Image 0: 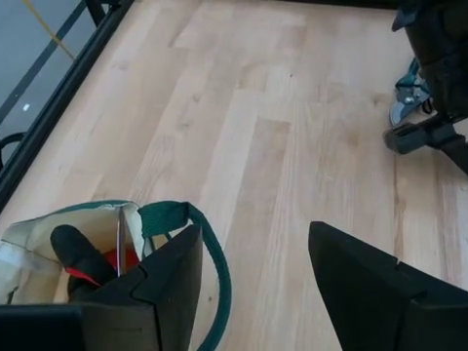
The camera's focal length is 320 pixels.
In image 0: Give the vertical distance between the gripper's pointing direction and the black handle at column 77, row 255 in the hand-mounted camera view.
0.083 m down
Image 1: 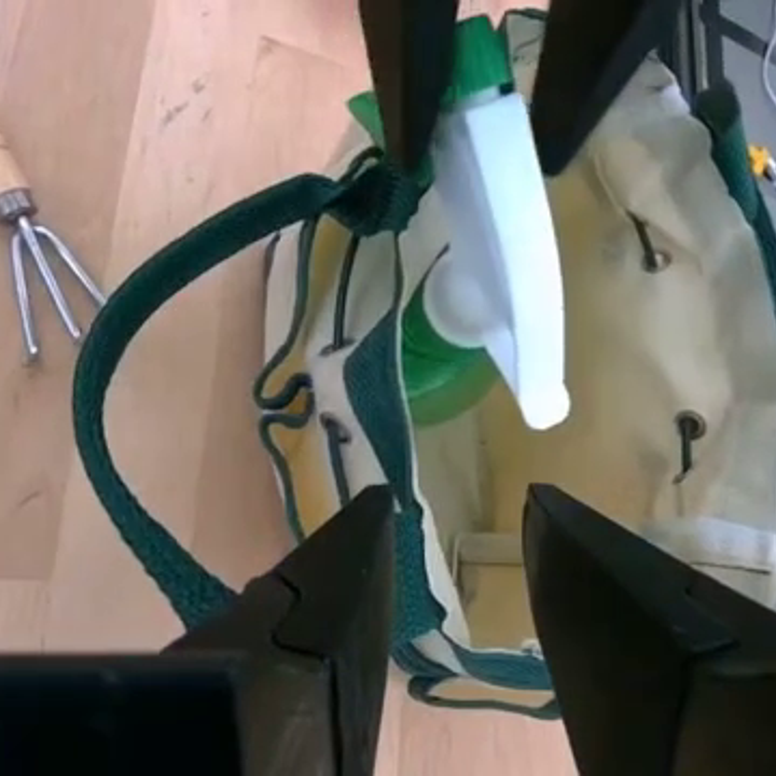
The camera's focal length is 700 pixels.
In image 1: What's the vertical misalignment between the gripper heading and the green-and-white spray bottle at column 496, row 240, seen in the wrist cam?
0.034 m up
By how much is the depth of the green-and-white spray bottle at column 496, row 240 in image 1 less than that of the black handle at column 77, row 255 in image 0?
0.097 m
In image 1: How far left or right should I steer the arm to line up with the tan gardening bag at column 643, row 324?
0.076 m right
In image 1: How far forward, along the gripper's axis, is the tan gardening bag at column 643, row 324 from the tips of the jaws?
0.133 m
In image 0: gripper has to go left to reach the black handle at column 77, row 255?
yes
